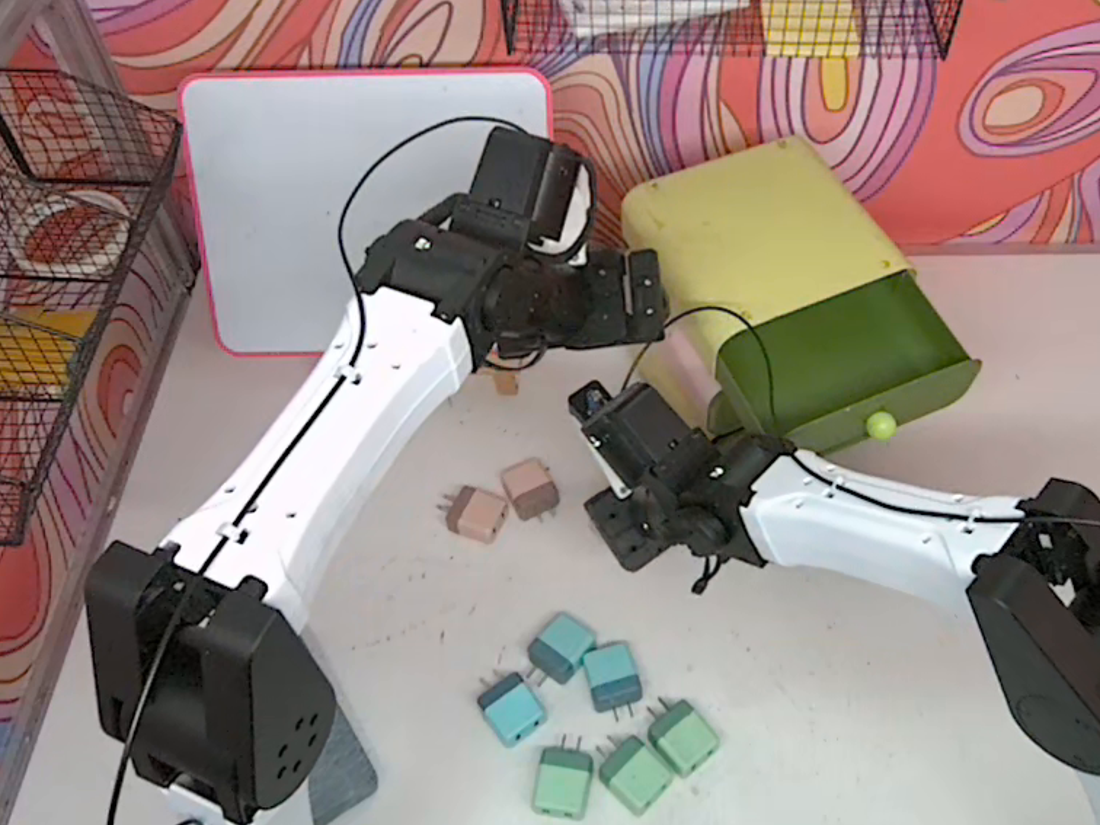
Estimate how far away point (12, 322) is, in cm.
70.4
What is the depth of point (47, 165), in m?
0.999
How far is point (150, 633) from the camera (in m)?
0.511
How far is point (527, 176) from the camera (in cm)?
63.2
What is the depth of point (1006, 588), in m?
0.527
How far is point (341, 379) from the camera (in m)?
0.535
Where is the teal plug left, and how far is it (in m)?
(508, 702), 0.876 m
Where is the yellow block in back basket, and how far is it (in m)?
(834, 18), 0.919 m
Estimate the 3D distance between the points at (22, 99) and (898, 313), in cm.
80.2
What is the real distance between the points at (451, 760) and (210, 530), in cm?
46.1
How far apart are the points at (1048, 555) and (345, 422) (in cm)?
37.9
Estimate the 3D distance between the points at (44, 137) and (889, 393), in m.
0.796
